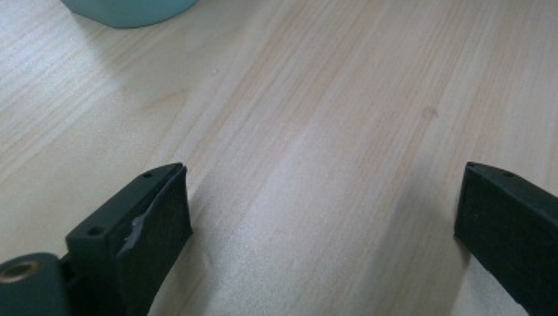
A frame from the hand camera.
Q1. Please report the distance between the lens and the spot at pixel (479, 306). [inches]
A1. 3.6 in

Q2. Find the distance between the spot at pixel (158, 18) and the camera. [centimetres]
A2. 14.6 cm

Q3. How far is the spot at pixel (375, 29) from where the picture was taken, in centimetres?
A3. 14.6 cm

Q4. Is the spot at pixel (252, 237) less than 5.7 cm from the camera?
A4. nope

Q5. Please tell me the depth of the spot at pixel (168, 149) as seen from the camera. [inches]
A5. 4.7 in

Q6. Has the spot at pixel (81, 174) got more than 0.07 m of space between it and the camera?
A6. yep

